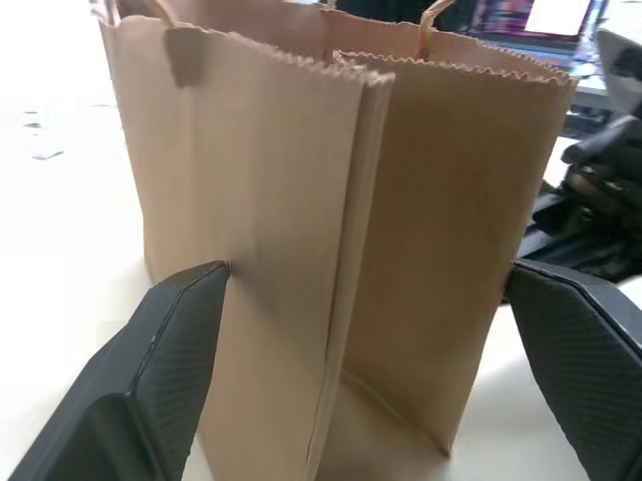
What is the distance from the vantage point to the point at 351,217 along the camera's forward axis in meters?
0.07

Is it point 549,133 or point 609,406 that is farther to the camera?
point 549,133

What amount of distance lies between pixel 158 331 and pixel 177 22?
0.09 m

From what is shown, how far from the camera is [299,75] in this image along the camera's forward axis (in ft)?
0.23

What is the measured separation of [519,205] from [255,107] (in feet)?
0.22

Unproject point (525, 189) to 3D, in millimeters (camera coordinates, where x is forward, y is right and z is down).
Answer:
(95, 49, -13)

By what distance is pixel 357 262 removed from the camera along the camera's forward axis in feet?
0.24

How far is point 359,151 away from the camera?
0.06 m

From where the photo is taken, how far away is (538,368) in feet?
0.28

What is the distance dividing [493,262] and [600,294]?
0.03 metres

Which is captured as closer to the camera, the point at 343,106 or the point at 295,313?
the point at 343,106

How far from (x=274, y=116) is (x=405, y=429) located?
14.2cm

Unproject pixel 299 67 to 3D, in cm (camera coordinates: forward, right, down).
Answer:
(6.9, -0.4, -3.1)

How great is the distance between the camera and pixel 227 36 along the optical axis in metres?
0.09

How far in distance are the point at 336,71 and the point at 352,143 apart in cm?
1.2

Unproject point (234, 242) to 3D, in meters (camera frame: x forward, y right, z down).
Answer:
(0.103, -0.023, 0.000)

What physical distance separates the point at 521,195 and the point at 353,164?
53 mm

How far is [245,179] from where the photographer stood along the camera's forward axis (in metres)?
0.09

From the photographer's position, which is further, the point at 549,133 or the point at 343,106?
the point at 549,133

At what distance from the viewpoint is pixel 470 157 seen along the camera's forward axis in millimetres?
94

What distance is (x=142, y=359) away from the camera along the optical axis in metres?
0.06
